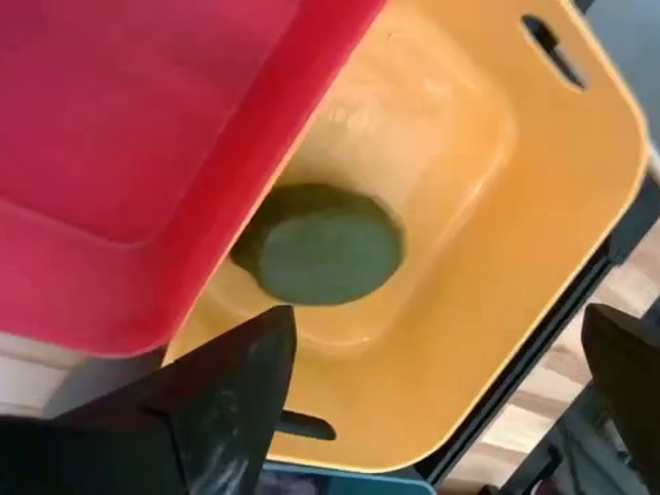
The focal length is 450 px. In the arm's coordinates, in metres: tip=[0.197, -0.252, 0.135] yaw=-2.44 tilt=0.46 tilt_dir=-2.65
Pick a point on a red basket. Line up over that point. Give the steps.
Red basket: at (135, 102)
Where the gripper would land: (316, 194)
Error right in the image ~ -0.064 m
Error up in the image ~ 0.039 m
Image right, in the arm's axes = (cos(yaw), sin(yaw)) = (cos(-2.44), sin(-2.44)) = (-0.764, -0.645)
Image up, in the arm's axes = (-sin(yaw), cos(yaw)) = (0.645, -0.764)
Move = error right * image right + error up * image up = -0.064 * (-0.764, -0.645) + 0.039 * (0.645, -0.764) = (0.074, 0.011) m
Goal = tip + move = (0.197, -0.252) + (0.074, 0.011) = (0.271, -0.241) m
Length of the move = sqrt(0.074**2 + 0.011**2) = 0.075 m
Lined up before the move (within 0.02 m)? 0.075 >= 0.02, so no
